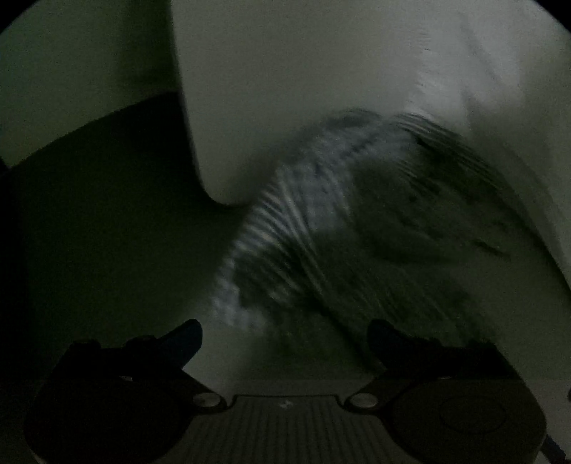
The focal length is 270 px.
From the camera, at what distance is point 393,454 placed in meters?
0.04

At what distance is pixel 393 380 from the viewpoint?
0.07 metres

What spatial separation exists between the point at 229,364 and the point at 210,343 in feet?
0.09

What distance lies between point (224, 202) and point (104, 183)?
190 millimetres

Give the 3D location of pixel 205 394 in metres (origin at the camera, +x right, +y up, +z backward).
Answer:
(-0.021, -0.037, -0.062)

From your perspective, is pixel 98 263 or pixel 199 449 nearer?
pixel 199 449

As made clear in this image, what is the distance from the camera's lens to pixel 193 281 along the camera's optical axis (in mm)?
251

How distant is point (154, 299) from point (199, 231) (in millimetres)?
89

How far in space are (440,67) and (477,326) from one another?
15.44 inches

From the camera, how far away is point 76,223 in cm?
27.4

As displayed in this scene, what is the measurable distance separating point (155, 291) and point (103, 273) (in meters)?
0.07

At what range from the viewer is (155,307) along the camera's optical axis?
0.23 m

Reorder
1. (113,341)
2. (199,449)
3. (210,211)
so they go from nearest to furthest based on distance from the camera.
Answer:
(199,449)
(113,341)
(210,211)

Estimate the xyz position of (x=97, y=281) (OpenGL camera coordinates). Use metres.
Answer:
(-0.200, -0.031, -0.238)

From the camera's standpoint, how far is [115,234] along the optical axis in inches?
10.61

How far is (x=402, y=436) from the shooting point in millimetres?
44

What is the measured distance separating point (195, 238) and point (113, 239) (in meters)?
0.10

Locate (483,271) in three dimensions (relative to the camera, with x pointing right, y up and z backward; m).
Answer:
(0.256, -0.024, -0.273)

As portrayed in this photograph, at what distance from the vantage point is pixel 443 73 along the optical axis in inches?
12.10

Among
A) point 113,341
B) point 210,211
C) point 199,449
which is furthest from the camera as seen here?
point 210,211

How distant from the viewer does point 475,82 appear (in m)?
0.29

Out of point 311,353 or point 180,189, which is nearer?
point 311,353

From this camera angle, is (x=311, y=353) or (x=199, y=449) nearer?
(x=199, y=449)
